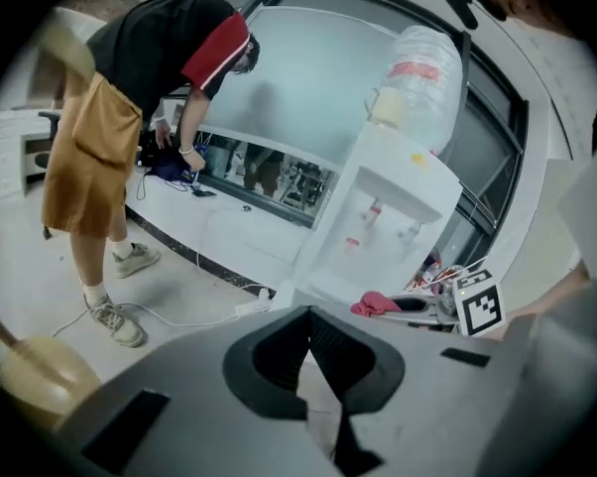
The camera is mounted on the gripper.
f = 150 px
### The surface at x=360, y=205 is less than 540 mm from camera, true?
Yes

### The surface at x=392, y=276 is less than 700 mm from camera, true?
Yes

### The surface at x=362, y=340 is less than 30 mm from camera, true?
No

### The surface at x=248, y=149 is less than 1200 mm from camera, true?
Yes

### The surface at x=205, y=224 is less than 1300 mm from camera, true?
Yes

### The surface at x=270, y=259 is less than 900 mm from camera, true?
Yes

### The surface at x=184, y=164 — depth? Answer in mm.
792 mm

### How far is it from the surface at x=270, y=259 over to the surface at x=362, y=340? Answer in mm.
671 mm

